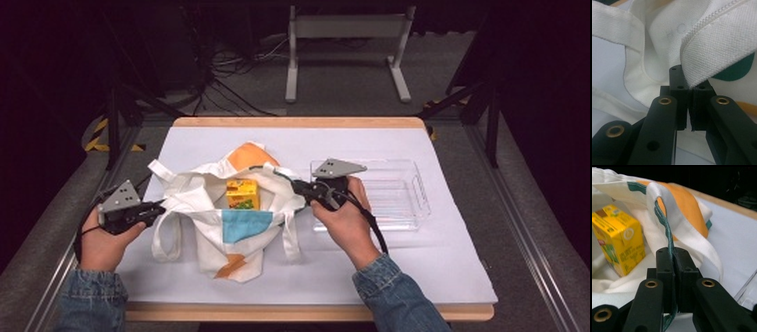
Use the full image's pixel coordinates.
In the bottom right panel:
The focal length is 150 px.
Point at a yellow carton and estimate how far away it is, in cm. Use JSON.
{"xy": [617, 244], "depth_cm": 17.4}
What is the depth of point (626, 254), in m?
0.192
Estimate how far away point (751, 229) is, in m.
0.318
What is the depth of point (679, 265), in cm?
8.2
